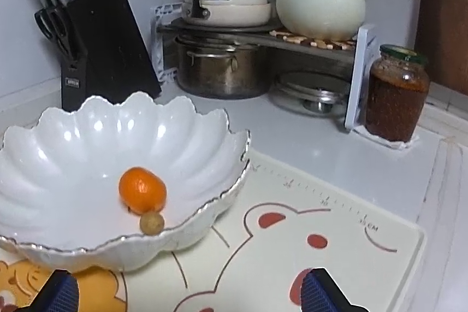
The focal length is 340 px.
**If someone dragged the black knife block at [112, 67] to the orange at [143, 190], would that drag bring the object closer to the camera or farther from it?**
Closer

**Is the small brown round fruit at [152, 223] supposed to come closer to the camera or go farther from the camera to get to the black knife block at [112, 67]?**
Farther

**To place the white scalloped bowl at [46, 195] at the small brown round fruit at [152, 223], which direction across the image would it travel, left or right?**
Right

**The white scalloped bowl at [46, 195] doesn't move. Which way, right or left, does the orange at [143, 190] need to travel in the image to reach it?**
Left

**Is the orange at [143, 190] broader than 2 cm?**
Yes

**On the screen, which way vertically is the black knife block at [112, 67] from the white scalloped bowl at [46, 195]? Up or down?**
Up

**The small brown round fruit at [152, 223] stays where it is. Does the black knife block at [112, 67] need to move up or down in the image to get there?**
Down

